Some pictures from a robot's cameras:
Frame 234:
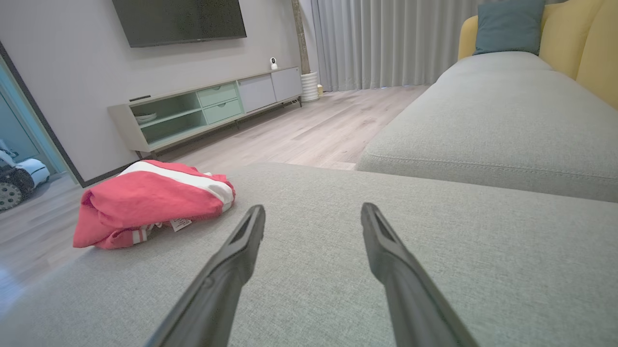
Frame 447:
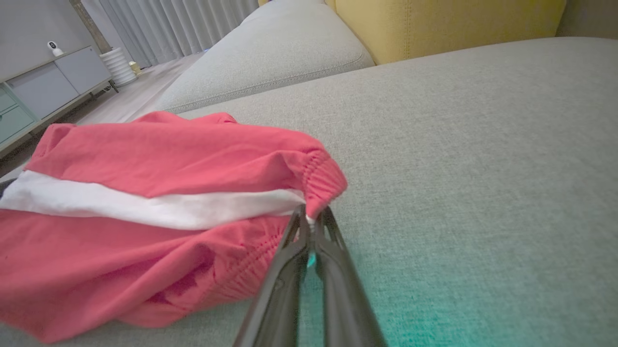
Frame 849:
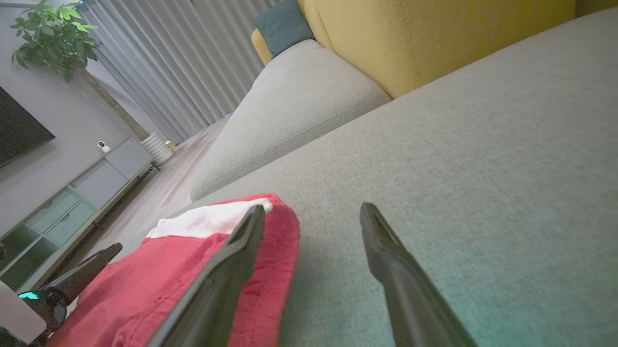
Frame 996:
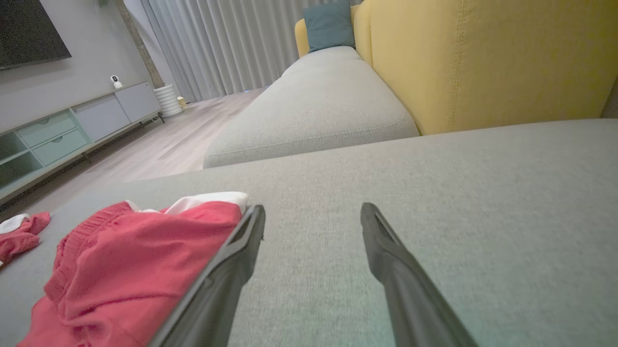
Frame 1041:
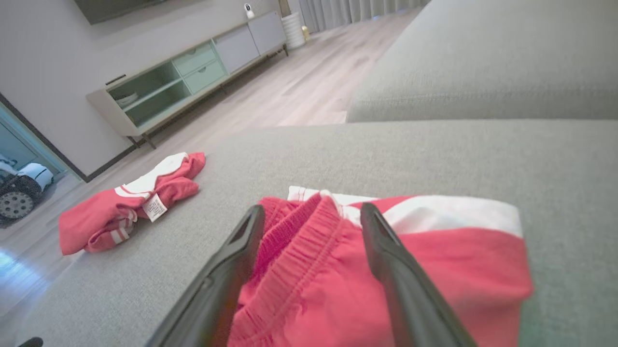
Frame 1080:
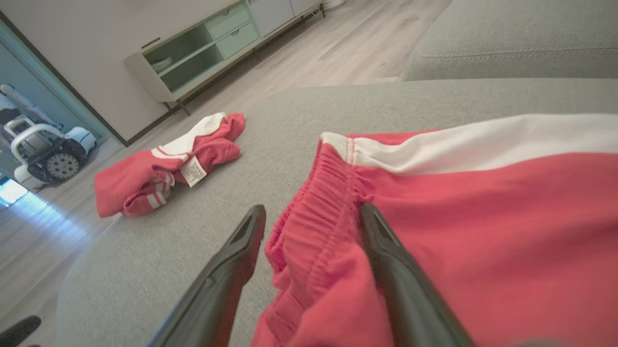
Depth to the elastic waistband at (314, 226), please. 0.09 m
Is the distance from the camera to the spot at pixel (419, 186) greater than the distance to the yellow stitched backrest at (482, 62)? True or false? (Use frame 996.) false
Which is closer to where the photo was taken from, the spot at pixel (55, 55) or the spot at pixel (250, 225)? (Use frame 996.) the spot at pixel (250, 225)
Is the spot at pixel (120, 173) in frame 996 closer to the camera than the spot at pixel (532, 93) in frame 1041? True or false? false
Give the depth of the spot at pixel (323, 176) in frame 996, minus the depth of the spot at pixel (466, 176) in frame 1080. 0.18 m
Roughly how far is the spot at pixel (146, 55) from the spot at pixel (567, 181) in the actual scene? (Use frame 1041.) 2.61 m
